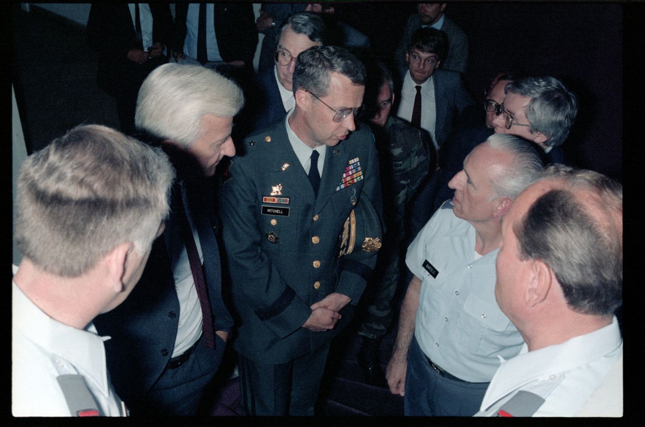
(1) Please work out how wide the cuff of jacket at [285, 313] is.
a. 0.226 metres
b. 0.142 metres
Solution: b. 0.142 metres
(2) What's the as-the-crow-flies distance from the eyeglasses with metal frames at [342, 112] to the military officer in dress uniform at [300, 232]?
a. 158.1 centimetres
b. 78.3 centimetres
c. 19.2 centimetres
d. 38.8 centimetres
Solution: d. 38.8 centimetres
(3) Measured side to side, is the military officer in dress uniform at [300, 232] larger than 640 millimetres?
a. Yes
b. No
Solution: b. No
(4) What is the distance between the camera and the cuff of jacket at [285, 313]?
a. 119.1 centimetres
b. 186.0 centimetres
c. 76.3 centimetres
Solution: b. 186.0 centimetres
